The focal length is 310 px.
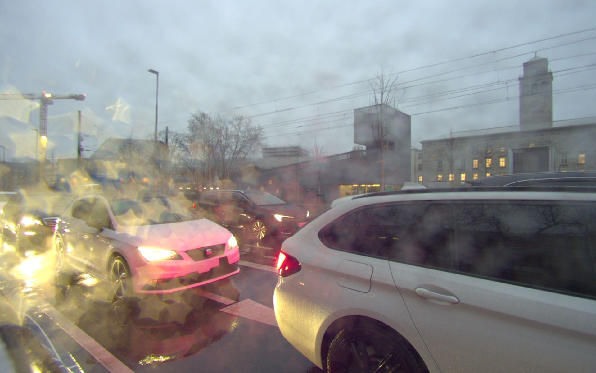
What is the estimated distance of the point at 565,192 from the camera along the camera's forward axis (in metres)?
1.53

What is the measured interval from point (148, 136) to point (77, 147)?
41424 mm

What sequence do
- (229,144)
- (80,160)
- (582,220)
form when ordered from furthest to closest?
(229,144) > (80,160) > (582,220)

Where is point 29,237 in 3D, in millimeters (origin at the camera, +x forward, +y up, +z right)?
(8704, -1433, -7426)

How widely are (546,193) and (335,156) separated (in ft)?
153

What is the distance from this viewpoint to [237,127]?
260ft

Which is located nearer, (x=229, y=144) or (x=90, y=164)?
(x=90, y=164)

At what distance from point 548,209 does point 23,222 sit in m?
11.5

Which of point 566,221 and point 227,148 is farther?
point 227,148

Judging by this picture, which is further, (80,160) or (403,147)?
(403,147)

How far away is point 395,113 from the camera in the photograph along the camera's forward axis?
442 inches

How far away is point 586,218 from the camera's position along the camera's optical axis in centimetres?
151

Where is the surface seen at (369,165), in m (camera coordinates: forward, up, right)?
(43.55, 2.68, 10.77)

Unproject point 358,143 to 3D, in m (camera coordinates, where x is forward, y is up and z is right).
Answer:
(44.97, 5.94, 9.40)

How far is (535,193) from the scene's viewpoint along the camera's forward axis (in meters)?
1.61

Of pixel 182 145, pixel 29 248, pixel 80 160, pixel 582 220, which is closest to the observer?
pixel 582 220

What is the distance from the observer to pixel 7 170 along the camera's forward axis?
48.8m

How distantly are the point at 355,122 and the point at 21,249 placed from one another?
137 feet

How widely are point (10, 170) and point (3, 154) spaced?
471cm

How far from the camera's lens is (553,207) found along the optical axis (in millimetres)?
1587

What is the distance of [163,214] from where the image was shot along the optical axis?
6.11m

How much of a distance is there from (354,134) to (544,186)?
4497 cm

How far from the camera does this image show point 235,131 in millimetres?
77415
